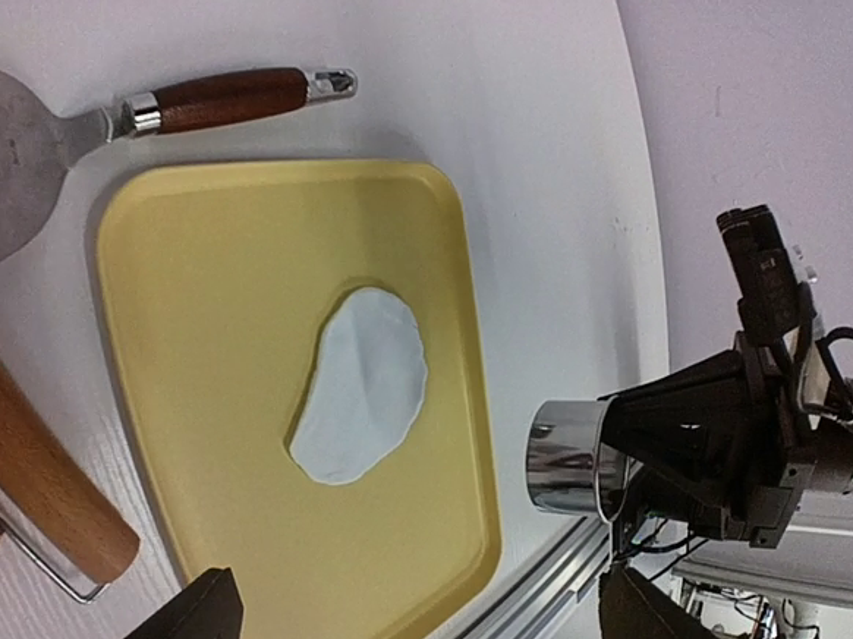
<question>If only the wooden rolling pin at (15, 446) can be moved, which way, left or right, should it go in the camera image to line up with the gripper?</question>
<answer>Right</answer>
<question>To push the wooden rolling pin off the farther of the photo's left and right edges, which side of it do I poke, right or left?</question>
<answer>Left</answer>
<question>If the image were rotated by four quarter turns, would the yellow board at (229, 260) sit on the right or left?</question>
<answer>Left</answer>
